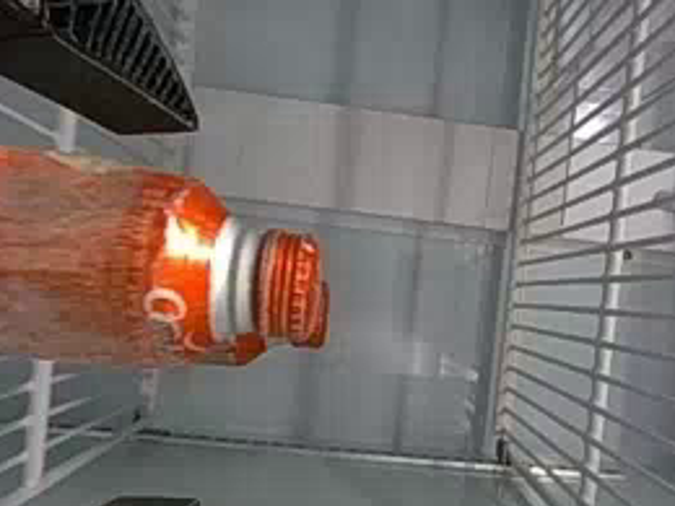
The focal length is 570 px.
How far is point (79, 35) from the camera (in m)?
0.12
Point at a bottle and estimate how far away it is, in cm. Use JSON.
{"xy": [105, 268], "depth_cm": 16.5}
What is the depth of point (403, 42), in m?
0.47
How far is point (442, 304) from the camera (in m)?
0.48
